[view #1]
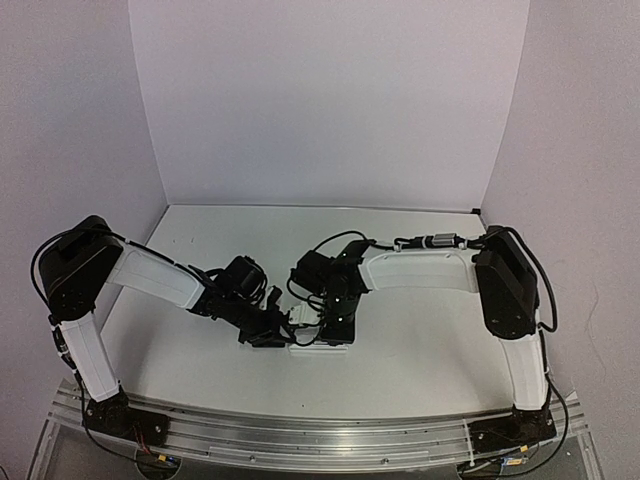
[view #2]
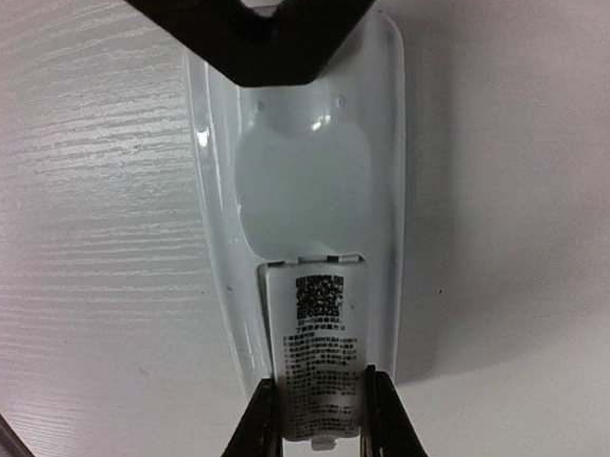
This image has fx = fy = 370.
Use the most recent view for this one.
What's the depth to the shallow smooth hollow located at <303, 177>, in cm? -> ~7.6 centimetres.
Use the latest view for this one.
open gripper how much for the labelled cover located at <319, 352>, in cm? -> ~2.4 centimetres.
